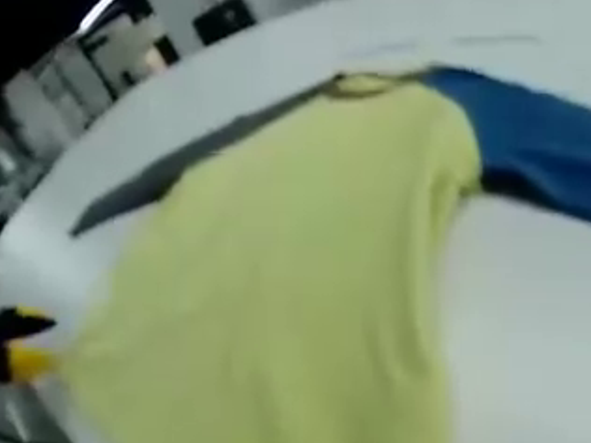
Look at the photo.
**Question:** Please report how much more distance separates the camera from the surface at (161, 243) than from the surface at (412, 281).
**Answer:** 0.179 m

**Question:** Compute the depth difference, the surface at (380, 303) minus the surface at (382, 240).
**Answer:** -0.033 m

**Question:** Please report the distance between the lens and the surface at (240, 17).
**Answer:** 2.521 m

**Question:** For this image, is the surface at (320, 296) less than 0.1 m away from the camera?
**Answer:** no

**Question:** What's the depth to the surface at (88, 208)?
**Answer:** 0.639 m

